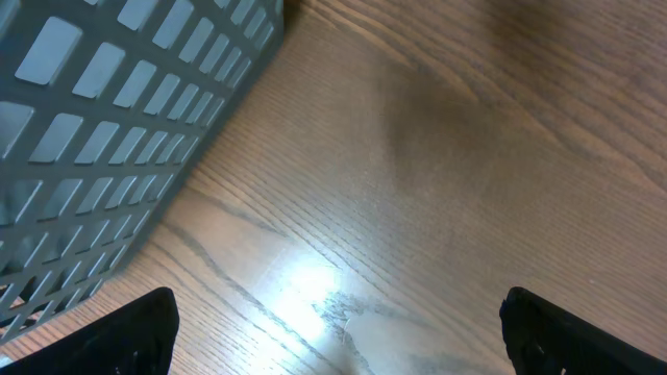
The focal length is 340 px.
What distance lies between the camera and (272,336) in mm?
310

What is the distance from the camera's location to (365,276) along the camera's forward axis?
29.7 centimetres

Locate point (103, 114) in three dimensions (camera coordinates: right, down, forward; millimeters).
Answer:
(-114, -37, 164)

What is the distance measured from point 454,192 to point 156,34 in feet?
0.778

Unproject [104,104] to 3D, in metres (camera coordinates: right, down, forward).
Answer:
(-0.111, -0.040, 0.161)

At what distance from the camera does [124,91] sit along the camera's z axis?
16.8cm

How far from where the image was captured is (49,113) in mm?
138

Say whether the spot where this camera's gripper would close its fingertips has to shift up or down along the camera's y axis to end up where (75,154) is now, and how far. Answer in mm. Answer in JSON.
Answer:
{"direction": "up", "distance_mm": 51}

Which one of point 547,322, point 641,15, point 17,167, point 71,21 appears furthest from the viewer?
point 641,15

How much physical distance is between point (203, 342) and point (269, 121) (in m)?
0.218

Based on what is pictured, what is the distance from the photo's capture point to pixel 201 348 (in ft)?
1.051

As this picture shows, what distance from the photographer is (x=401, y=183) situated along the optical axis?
293mm

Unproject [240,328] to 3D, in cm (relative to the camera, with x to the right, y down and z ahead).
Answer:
(-8.9, 13.1, 31.5)

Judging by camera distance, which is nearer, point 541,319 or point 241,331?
point 541,319

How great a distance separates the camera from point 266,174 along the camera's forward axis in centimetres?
31.2

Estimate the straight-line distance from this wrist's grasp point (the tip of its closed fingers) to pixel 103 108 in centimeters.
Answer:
14.9

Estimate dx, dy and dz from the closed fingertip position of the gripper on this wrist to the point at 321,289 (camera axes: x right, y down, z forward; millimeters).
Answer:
(-12, 56, 207)

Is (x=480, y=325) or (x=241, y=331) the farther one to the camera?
(x=241, y=331)

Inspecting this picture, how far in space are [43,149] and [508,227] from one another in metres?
0.306

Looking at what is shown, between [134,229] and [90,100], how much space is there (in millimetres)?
165

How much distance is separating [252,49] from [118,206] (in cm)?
15.1

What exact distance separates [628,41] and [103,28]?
13.98 inches

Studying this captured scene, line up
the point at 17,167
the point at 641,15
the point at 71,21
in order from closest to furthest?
1. the point at 71,21
2. the point at 17,167
3. the point at 641,15

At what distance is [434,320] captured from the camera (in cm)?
28.7

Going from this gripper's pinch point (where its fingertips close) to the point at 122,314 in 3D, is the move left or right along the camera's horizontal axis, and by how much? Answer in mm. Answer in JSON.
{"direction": "left", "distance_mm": 49}

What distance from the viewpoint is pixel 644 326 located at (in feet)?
0.862

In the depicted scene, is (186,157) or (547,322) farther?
(186,157)
